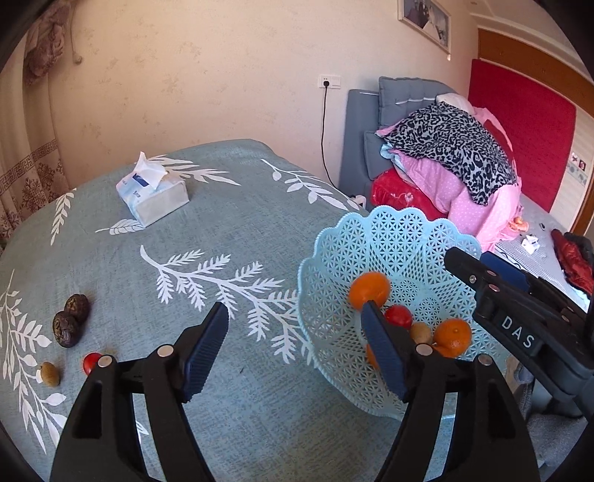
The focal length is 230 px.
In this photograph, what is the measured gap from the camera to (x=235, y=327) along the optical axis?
19.9 centimetres

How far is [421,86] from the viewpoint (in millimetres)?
1244

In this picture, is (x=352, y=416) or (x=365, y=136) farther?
(x=365, y=136)

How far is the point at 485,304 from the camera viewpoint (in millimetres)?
81

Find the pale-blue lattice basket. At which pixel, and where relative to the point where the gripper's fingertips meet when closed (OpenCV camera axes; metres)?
[386, 237], offset (0.104, -0.043, 0.114)

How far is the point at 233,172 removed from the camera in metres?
0.428

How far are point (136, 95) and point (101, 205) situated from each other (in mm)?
770

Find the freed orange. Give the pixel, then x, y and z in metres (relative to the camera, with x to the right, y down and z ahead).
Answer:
[369,291], at (0.066, 0.041, 0.192)

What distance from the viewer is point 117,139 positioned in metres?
0.742

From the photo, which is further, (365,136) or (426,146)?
(365,136)

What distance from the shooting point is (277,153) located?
4.247 ft

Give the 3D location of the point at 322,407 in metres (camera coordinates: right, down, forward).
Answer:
(0.022, 0.129, 0.147)

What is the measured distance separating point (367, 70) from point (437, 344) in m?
1.738

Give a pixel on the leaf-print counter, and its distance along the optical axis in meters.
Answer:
[223, 282], 0.237 meters

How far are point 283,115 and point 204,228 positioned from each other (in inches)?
44.21

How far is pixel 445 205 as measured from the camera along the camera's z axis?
1027 mm

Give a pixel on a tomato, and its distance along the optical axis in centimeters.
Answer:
(398, 316), 17.9 centimeters

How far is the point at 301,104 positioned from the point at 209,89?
555 millimetres

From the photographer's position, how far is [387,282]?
199 mm

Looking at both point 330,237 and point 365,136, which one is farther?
point 365,136

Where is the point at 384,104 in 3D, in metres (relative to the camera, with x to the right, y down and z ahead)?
(0.590, -0.932, 1.222)
